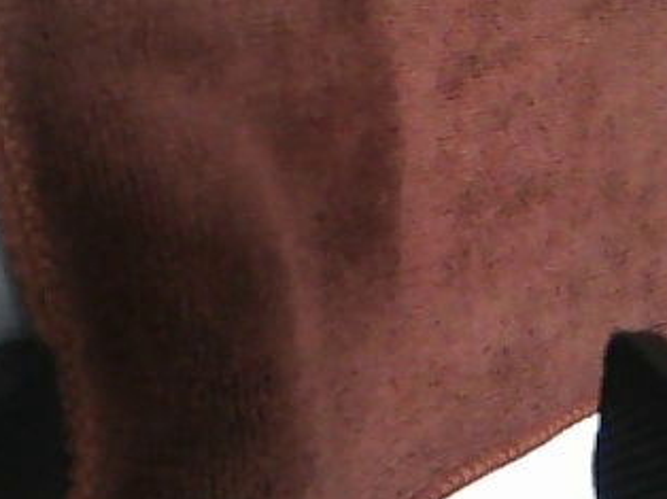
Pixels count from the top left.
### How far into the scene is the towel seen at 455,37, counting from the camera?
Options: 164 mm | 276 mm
164 mm

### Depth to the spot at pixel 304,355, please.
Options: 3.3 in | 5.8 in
5.8 in

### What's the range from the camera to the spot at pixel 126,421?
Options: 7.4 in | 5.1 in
5.1 in

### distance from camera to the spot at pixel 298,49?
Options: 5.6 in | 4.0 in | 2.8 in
5.6 in

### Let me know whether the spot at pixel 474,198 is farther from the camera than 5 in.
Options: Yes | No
Yes

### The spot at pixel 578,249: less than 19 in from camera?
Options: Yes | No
Yes

